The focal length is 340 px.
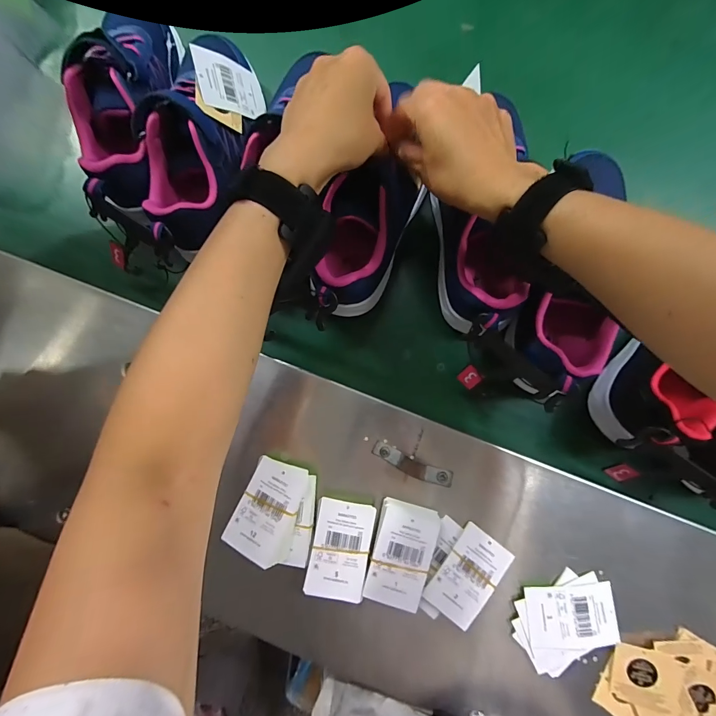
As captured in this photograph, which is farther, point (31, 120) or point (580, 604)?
point (31, 120)

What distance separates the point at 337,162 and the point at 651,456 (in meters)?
0.371

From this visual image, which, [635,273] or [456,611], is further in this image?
[456,611]

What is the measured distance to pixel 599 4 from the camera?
0.407 m

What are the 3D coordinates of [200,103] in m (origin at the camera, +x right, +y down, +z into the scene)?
(-0.144, -0.233, 0.314)

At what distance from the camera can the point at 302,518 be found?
1.003 feet

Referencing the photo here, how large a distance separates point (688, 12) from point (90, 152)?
68.5cm

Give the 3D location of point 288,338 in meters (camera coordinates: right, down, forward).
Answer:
(-0.073, -0.020, 0.358)

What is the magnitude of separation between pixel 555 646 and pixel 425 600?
4.60 inches

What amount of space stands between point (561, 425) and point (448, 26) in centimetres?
48.5

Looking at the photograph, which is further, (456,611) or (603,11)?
(603,11)

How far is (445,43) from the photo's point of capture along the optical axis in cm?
42.7

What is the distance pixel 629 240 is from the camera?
17.3cm

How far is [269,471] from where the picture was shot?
12.01 inches

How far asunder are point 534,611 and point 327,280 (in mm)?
342

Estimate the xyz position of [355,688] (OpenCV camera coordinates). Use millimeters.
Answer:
(-2, 317, 329)

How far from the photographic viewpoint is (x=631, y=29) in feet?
1.318

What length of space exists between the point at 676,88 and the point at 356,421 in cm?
55.8

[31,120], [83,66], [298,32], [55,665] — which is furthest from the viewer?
[298,32]

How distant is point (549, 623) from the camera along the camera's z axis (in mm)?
300

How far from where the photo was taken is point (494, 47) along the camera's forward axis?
1.351ft

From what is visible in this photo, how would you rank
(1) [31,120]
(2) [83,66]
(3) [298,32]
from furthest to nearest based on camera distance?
(3) [298,32] → (1) [31,120] → (2) [83,66]

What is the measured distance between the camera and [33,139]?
0.382 meters
